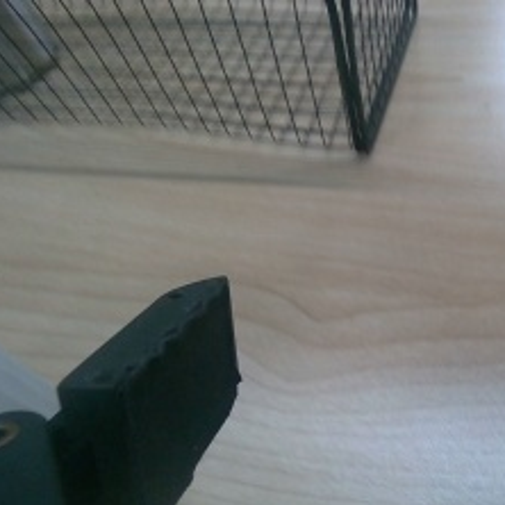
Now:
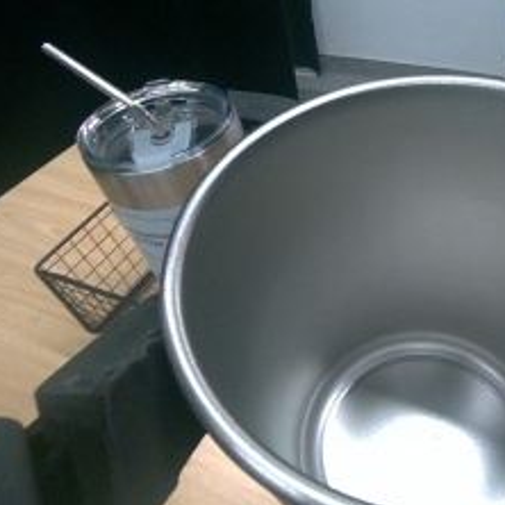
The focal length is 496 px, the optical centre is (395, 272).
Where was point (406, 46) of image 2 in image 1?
out of view
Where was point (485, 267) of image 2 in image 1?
out of view
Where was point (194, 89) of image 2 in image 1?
out of view
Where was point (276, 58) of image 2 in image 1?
out of view
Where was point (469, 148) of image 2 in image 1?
out of view
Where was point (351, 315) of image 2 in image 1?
out of view
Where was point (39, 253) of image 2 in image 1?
out of view
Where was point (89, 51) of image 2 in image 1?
out of view
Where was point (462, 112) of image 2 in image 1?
out of view
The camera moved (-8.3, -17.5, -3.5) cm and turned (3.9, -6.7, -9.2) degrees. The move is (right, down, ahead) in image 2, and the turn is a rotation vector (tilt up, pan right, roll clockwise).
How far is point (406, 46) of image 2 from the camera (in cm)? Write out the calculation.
Same point in image 1: out of view, so can't triangulate
Depth ≈ 182.3 cm
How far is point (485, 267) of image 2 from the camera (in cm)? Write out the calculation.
Same point in image 1: out of view, so can't triangulate
Depth ≈ 11.4 cm
